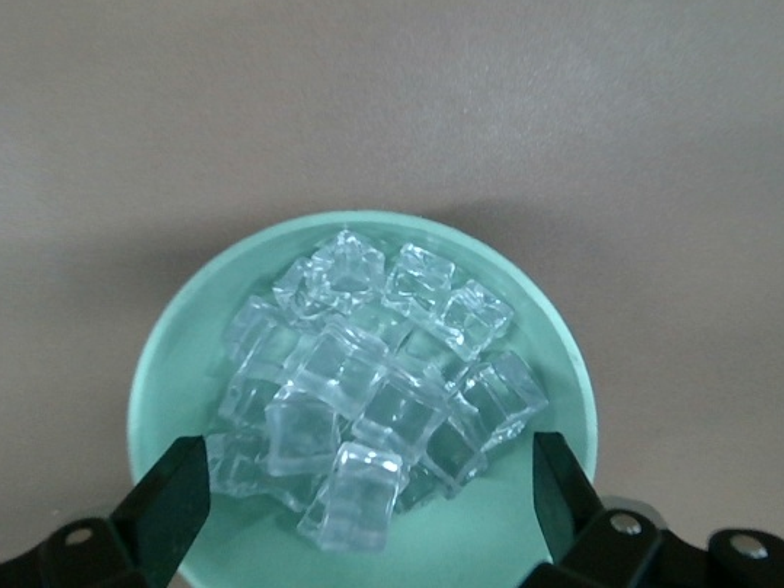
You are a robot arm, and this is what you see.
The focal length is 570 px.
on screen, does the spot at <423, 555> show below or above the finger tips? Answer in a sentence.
In the image, the spot at <423, 555> is below the finger tips.
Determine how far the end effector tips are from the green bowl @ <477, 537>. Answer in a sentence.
From the end effector fingertips to the green bowl @ <477, 537> it is 50 millimeters.
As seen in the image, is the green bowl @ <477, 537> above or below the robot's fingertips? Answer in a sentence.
The green bowl @ <477, 537> appears below the robot's fingertips in the image.
